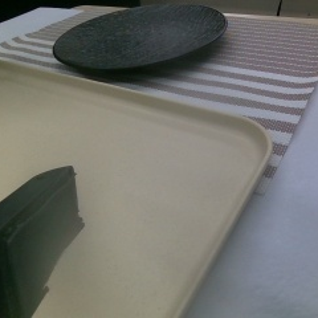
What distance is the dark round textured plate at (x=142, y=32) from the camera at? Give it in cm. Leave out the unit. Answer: 37.2
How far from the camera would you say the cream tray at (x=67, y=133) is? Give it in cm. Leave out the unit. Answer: 23.9
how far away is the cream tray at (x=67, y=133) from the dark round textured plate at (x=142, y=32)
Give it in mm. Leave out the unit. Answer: 202
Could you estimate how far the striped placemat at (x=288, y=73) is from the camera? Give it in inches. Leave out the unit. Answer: 10.2
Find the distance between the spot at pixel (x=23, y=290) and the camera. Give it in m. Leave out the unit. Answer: 0.063
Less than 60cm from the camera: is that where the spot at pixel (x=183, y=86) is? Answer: yes
